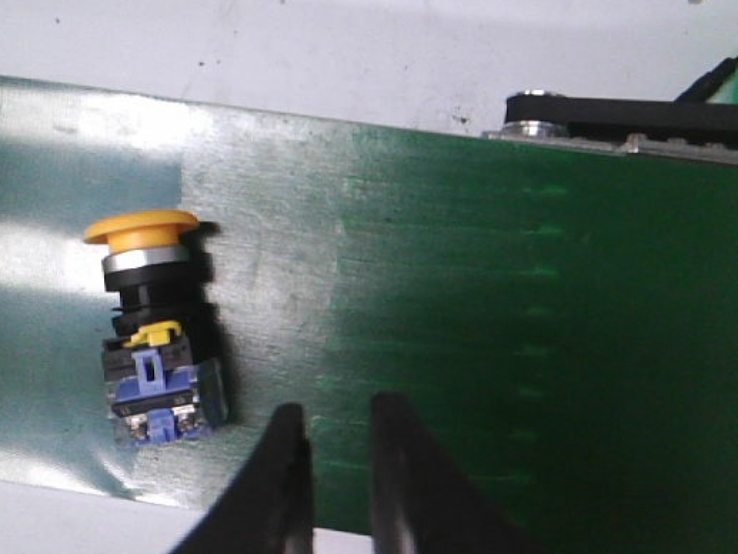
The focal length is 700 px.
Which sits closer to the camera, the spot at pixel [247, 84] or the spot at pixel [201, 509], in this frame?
The spot at pixel [201, 509].
